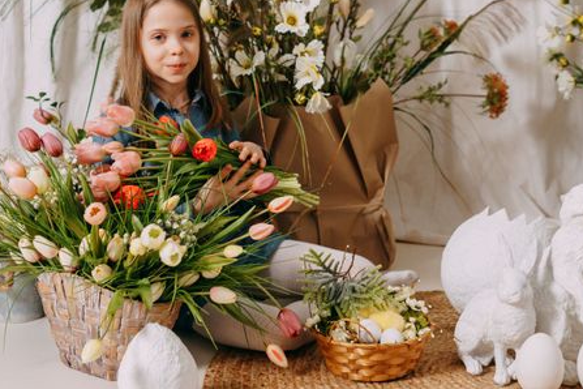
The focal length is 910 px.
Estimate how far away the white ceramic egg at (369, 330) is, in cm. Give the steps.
Edges: (369, 318), (369, 343)
Physical size ≈ 3.9 cm
Apparent size = 343 − 318 = 25 px
Depth = focal length × physical size / apparent size = 910 × 3.9 / 25 = 142.0 cm
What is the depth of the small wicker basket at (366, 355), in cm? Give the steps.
Edges: (315, 339), (430, 339)
Physical size ≈ 18.1 cm
Apparent size = 430 − 315 = 115 px
Depth = focal length × physical size / apparent size = 910 × 18.1 / 115 = 143.2 cm
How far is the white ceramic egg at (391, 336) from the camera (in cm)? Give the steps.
Edges: (379, 338), (403, 338)
Physical size ≈ 3.7 cm
Apparent size = 403 − 379 = 24 px
Depth = focal length × physical size / apparent size = 910 × 3.7 / 24 = 140.3 cm
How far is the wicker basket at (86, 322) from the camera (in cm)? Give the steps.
Edges: (37, 288), (174, 324)
Physical size ≈ 22.7 cm
Apparent size = √((174 − 37)² + (324 − 288)²) = 142 px
Depth = focal length × physical size / apparent size = 910 × 22.7 / 142 = 145.5 cm
